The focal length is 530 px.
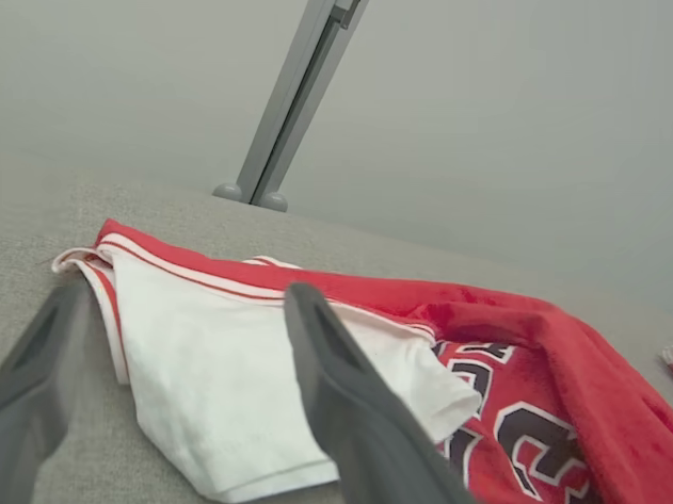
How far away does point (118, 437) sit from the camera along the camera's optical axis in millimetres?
187

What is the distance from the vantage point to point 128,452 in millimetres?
184

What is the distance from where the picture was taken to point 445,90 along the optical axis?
28.33 inches

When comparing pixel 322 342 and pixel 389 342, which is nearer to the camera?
pixel 322 342

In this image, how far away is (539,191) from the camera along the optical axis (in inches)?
33.31

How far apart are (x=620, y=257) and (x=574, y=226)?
0.375 feet

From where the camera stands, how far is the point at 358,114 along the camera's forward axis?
710 millimetres

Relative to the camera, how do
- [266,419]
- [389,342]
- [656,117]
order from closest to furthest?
[266,419], [389,342], [656,117]

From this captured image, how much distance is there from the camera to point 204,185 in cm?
69.3

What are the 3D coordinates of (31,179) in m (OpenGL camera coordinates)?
(-0.198, 0.049, -0.309)

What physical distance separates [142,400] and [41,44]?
0.525m

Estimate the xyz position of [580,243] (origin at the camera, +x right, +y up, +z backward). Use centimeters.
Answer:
(36.8, 1.3, -92.1)

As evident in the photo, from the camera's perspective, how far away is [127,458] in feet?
0.599

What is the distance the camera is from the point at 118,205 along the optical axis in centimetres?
32.7

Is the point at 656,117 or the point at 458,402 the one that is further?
the point at 656,117

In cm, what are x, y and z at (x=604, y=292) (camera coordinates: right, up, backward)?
(25.1, -3.9, -57.4)

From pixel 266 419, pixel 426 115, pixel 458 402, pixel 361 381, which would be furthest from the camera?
pixel 426 115

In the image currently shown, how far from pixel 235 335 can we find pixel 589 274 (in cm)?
86.9

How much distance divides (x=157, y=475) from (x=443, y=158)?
26.22 inches

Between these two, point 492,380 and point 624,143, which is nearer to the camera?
point 492,380

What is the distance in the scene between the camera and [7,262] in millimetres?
233

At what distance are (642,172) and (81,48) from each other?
79.1 cm

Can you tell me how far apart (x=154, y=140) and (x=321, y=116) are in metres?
0.219
